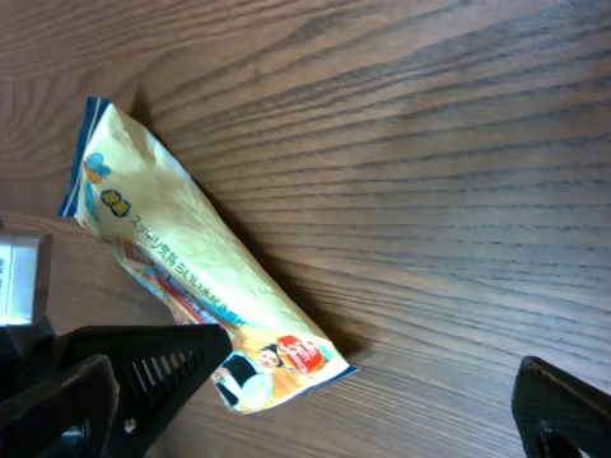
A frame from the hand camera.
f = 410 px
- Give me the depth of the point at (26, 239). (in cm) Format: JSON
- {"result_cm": 18.4}
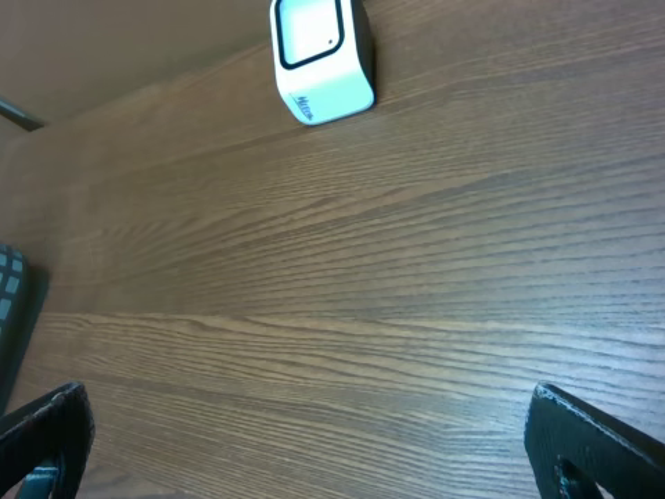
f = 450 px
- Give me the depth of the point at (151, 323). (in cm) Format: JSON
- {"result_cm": 49.8}
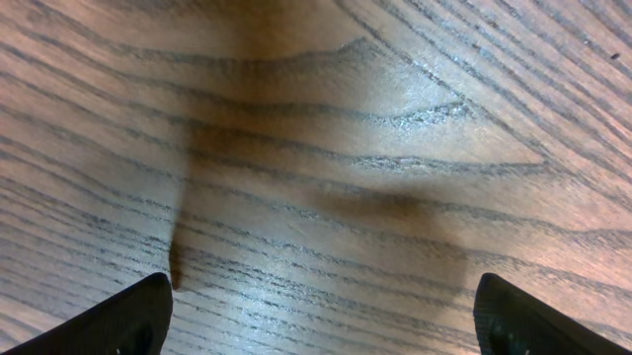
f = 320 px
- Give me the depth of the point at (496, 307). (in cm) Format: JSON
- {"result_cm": 8.4}
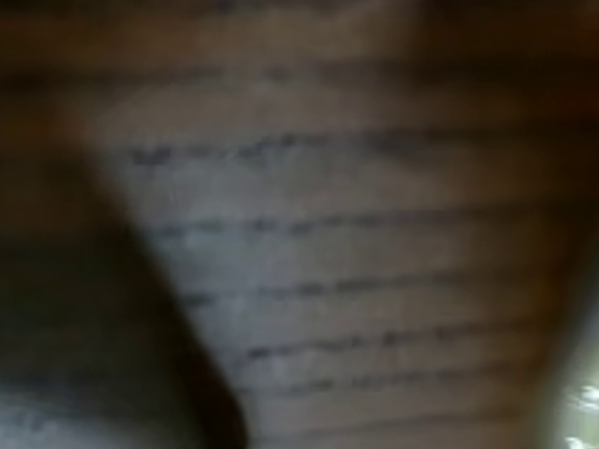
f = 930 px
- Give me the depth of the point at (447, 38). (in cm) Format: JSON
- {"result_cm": 7.5}
